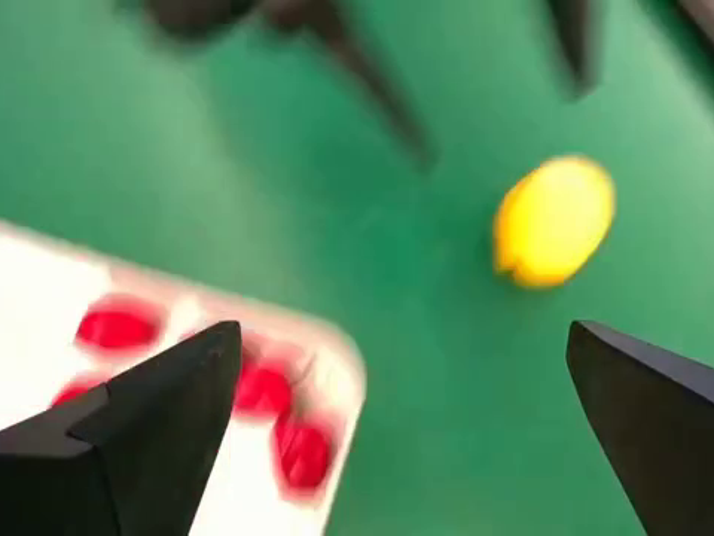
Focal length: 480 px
[request] how far away is point (268,364) from the camera in this shot
Give it in centimeters. Digits only.
[reply] 25.8
[request] Distance of point (647,369) from the lens? Give it in centimeters. Digits only.
[reply] 8.1
[request] Would you say point (444,51) is behind point (619,402), depth-wise, from the camera's view? Write 1 for yes and 0 for no.
[reply] 1
[request] Please report the distance between the lens and point (261,133). Give it in centimeters. Digits only.
[reply] 31.9
[request] what is distance of point (235,350) to the camera
Give it in centimeters. Digits only.
[reply] 10.3
[request] How far does the camera sit from point (264,160)? Give it in centimeters. Digits only.
[reply] 31.2
[request] Measure point (235,350) to point (647,369), straight line. Give it in centimeters. Digits only.
[reply] 7.9
[request] How far does point (444,51) sit from point (619,402)? Give it in centimeters. Digits only.
[reply] 30.2
